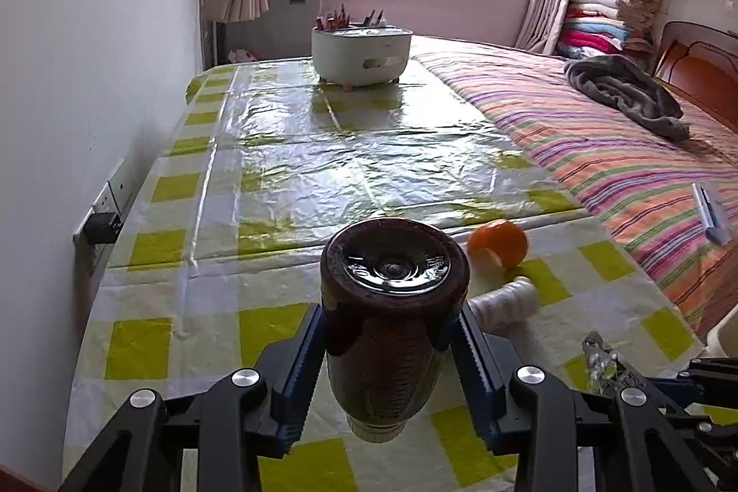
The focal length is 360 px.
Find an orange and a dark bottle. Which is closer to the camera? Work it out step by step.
Orange: at (502, 237), depth ≈ 30.2 cm
Dark bottle: at (392, 276), depth ≈ 9.4 cm
Depths: 9.4 < 30.2
Closer: dark bottle
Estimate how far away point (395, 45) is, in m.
0.667
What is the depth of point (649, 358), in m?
0.231
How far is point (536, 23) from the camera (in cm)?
240.0
